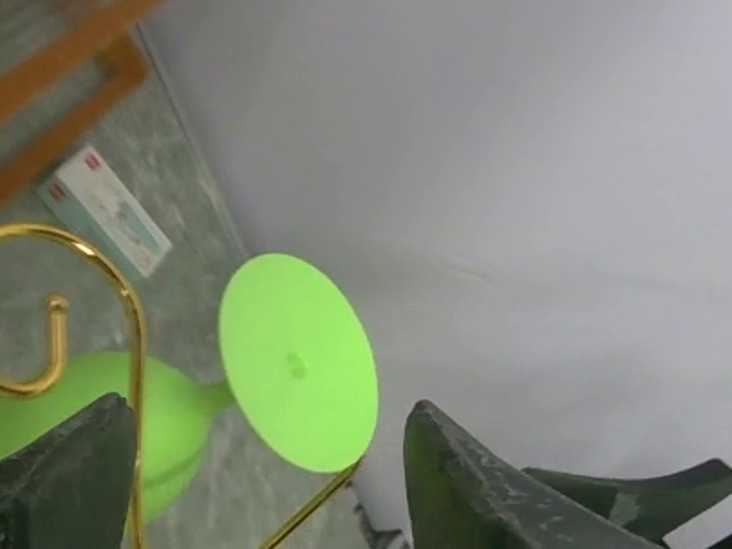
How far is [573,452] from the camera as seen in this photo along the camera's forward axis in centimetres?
75.2

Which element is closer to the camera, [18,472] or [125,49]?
[18,472]

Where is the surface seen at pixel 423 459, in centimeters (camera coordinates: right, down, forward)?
(0.9, 3.0, 12.6)

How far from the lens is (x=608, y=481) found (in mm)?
411

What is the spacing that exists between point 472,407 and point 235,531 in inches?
10.54

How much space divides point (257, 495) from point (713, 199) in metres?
0.46

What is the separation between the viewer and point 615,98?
0.67 meters

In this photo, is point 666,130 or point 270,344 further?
point 666,130

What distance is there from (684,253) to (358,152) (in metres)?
0.31

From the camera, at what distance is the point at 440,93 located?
2.399ft

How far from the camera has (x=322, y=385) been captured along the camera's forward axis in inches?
10.21

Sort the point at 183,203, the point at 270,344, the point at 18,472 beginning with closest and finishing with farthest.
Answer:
the point at 18,472
the point at 270,344
the point at 183,203

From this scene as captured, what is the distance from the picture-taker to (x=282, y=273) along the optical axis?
261mm

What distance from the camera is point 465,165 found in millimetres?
736

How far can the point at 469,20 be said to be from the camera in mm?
706

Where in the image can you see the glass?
[299, 362]

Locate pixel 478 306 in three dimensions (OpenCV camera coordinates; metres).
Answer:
(0.106, 0.031, 0.760)

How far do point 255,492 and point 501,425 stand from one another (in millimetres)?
252
